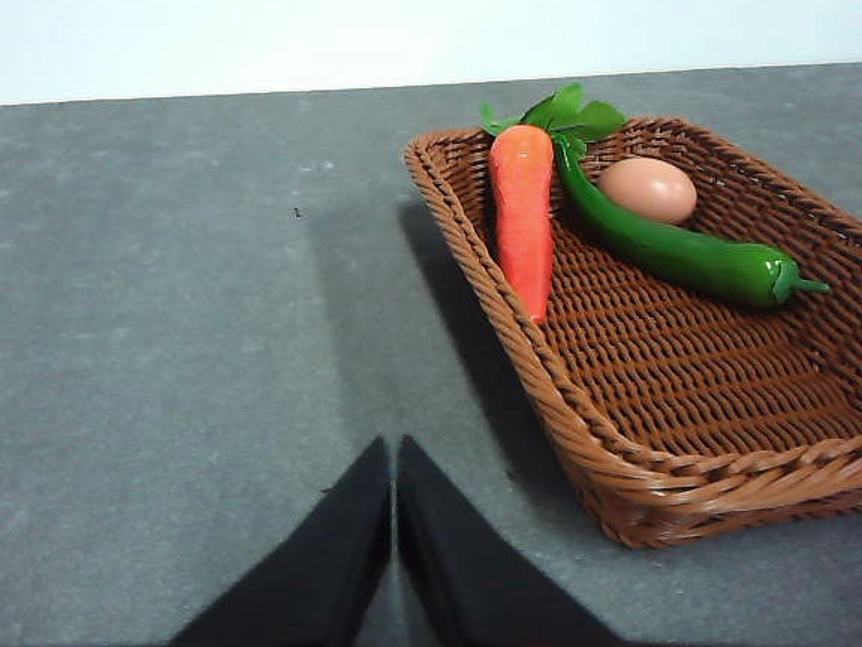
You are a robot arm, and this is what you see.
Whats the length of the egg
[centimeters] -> 5.5 cm
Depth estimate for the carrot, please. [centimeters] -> 36.2 cm
